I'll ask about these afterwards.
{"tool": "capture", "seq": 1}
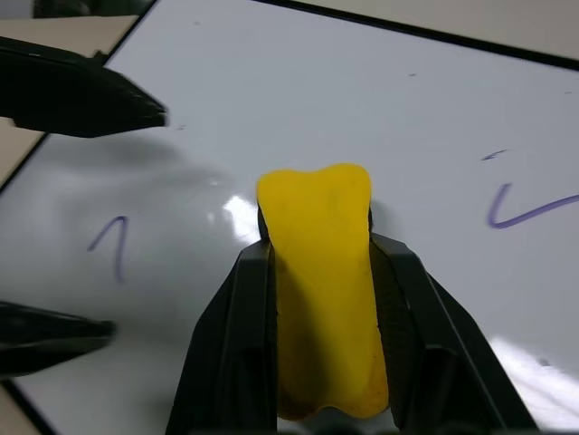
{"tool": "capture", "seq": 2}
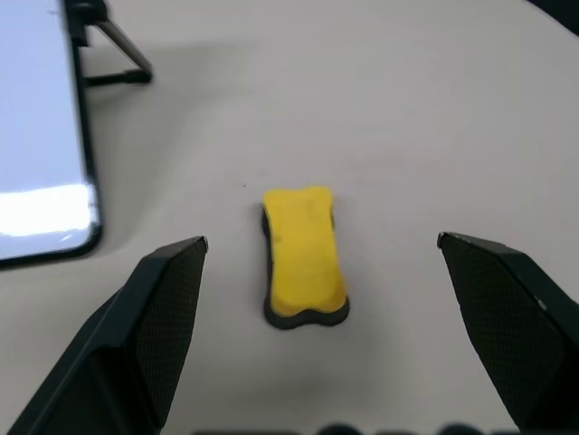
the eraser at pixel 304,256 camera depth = 15.9 centimetres
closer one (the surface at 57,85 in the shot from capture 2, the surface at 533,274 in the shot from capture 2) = The surface at 533,274 in the shot from capture 2
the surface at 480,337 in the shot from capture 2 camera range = 8.2 centimetres
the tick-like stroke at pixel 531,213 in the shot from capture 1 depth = 12.3 centimetres
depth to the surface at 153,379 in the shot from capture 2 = 6.6 centimetres
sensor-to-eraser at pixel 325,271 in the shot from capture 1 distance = 9.4 centimetres
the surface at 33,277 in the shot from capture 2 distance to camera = 16.5 centimetres
